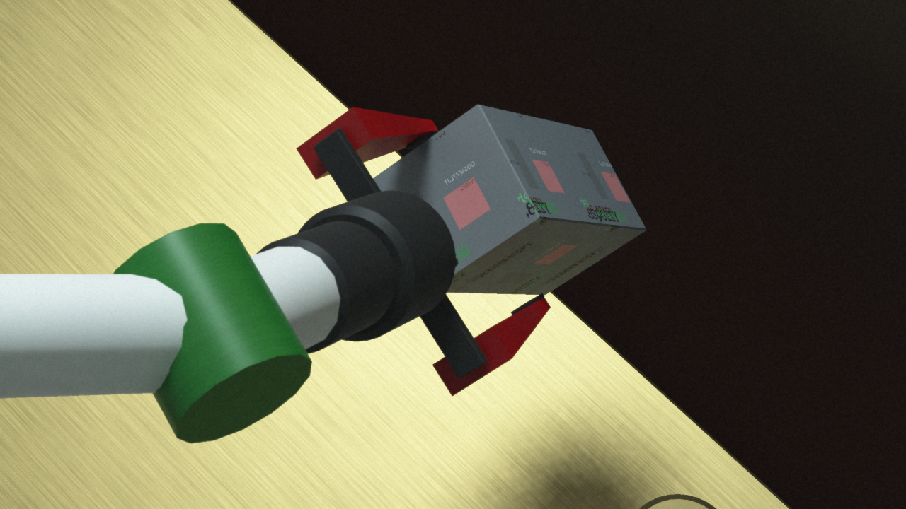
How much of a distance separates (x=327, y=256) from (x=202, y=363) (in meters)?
0.10

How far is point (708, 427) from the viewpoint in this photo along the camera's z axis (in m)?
1.90

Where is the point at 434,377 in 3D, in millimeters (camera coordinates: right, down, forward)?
(-13, 83, 1209)

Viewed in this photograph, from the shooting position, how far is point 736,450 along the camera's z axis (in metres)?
1.88

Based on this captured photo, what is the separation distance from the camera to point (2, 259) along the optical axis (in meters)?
1.26

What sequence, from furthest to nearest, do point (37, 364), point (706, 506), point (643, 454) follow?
point (643, 454)
point (706, 506)
point (37, 364)

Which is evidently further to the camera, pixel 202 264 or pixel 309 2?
pixel 309 2

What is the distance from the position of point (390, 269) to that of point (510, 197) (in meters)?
0.15

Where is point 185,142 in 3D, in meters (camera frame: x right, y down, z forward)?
(-0.192, -0.080, 1.288)

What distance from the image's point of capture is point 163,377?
2.080ft

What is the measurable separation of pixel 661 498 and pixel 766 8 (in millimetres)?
323

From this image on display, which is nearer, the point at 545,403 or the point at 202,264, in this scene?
the point at 202,264

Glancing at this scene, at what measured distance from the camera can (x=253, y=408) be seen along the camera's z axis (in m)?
0.66

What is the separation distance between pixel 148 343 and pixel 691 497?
19.67 inches

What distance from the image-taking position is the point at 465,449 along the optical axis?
118.8 cm

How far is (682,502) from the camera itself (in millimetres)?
1042

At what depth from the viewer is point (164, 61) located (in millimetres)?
1314

